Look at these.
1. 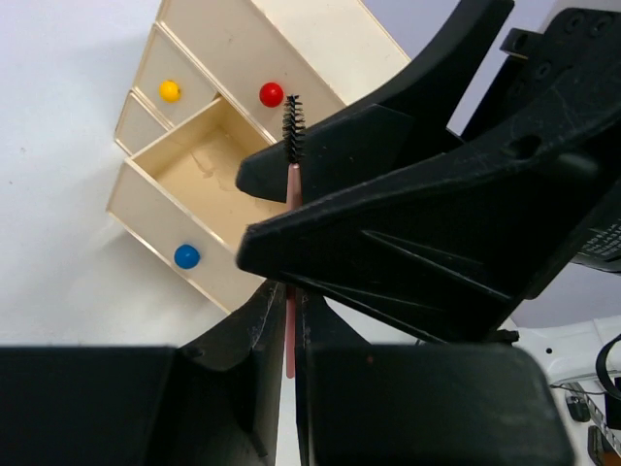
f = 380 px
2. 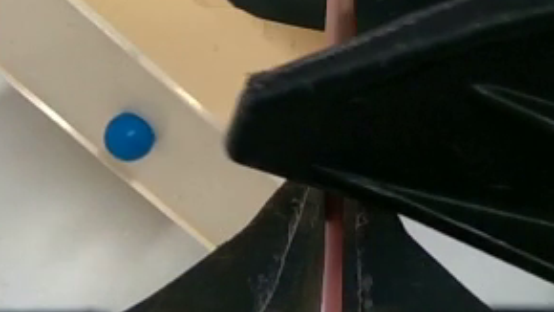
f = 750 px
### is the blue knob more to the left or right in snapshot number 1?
left

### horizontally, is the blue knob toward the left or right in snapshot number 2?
left

